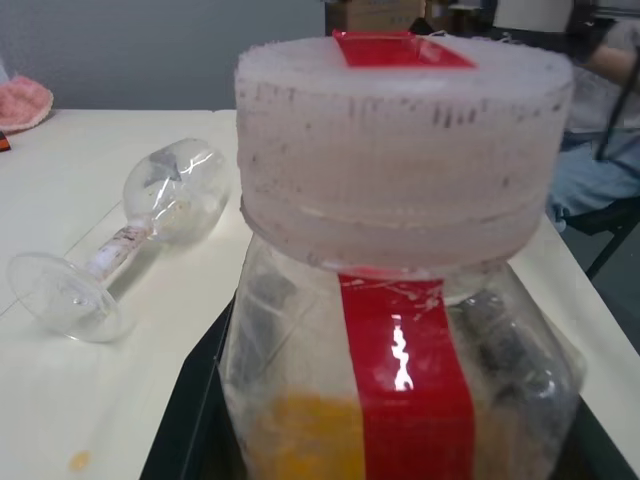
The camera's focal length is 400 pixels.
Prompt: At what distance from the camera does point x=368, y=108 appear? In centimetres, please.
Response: 6.3

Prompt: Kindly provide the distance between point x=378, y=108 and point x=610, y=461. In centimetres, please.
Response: 6.6

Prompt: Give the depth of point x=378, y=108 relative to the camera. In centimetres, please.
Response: 6.2

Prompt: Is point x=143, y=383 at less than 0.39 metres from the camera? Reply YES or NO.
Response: YES

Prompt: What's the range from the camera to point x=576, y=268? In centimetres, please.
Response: 30.4

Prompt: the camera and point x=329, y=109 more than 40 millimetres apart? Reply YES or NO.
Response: YES

